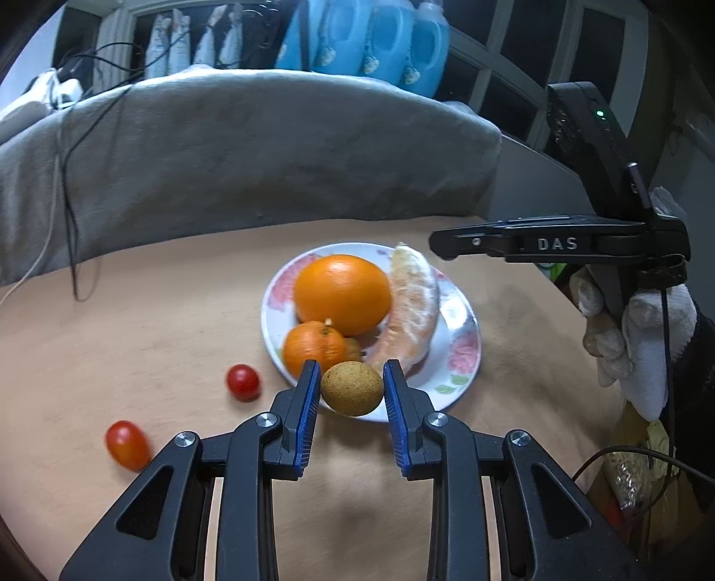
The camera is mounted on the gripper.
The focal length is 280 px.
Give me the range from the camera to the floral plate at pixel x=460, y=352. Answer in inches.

8.2 inches.

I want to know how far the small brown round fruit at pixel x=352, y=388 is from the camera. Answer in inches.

4.3 inches.

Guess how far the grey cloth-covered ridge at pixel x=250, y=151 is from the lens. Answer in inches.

9.7 inches.

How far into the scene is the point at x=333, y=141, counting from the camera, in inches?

10.9 inches.

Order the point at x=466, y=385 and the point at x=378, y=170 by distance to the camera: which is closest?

The point at x=466, y=385.

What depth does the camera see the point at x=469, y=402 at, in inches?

7.7 inches.

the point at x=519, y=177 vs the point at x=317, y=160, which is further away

The point at x=519, y=177.

